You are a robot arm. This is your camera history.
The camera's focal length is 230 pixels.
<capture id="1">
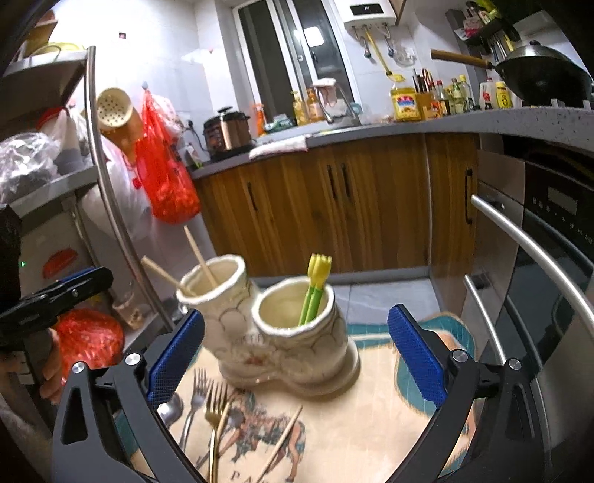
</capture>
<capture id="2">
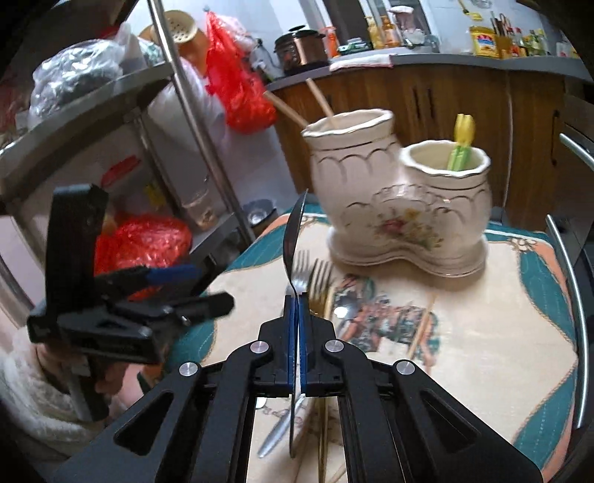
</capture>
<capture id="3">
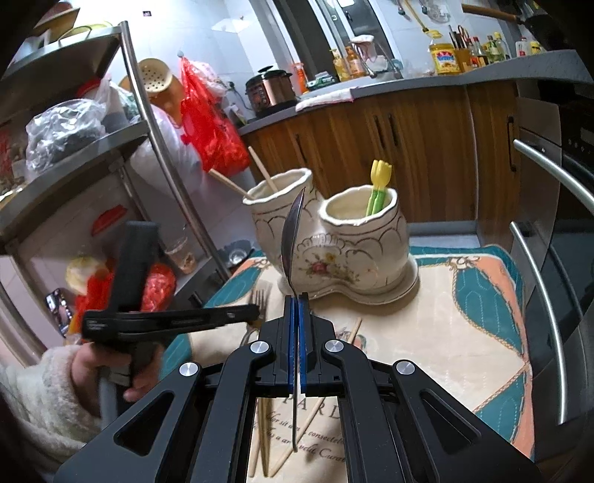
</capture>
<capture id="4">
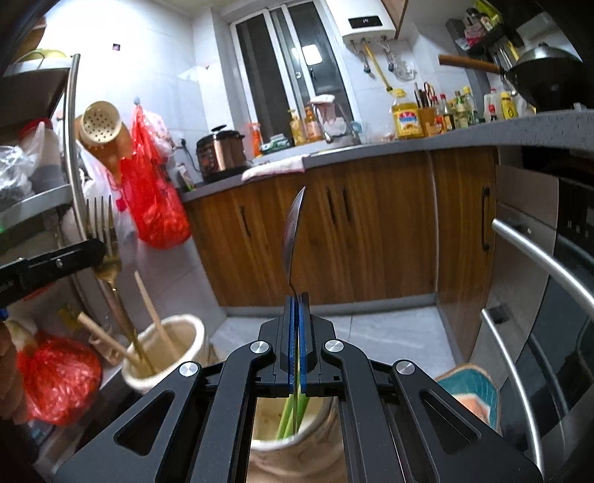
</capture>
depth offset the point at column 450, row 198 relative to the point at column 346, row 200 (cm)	-26.9
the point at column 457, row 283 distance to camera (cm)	64.0
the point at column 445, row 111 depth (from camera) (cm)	78.8
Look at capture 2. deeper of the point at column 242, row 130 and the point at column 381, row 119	point at column 242, row 130
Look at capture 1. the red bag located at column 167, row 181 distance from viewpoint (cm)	86.8
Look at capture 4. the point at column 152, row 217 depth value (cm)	79.4
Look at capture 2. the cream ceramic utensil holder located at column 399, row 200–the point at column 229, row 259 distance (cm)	78.1
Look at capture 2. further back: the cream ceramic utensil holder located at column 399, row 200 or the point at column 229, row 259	point at column 229, row 259
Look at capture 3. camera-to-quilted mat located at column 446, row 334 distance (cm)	18.0
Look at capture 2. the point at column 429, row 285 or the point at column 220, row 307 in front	point at column 220, row 307
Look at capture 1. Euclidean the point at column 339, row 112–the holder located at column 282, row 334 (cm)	141.4
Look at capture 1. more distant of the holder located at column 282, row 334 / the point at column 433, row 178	point at column 433, row 178
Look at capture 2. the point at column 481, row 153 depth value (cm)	13.7
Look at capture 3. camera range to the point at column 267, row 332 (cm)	9.4
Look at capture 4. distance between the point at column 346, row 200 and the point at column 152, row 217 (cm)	79.7
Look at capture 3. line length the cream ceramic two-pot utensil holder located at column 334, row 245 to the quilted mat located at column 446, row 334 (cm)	14.8
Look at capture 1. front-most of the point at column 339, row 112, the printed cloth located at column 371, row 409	printed cloth located at column 371, row 409
